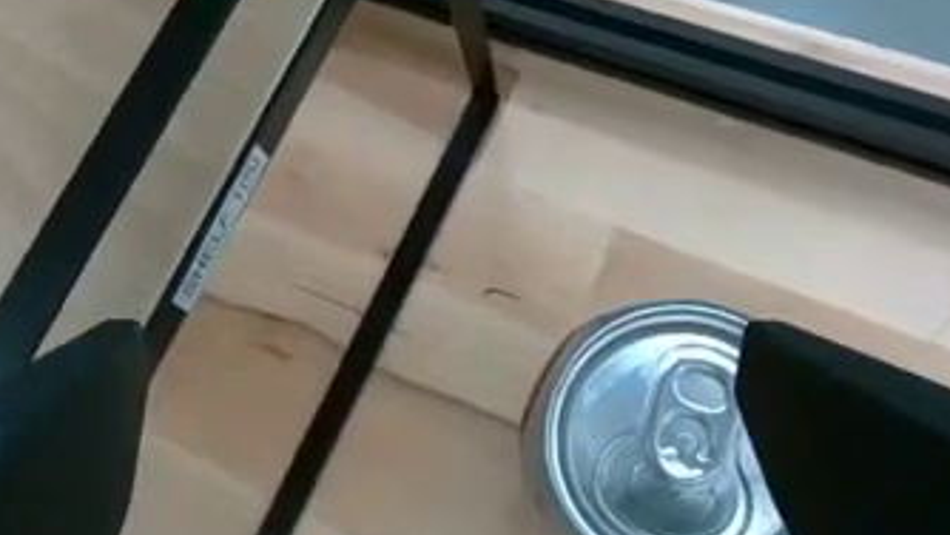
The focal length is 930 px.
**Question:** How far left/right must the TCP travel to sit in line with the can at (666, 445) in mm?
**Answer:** 45 to the right

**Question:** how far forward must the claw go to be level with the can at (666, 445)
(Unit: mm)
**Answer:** 54

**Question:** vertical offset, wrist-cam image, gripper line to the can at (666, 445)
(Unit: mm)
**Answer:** 49 down

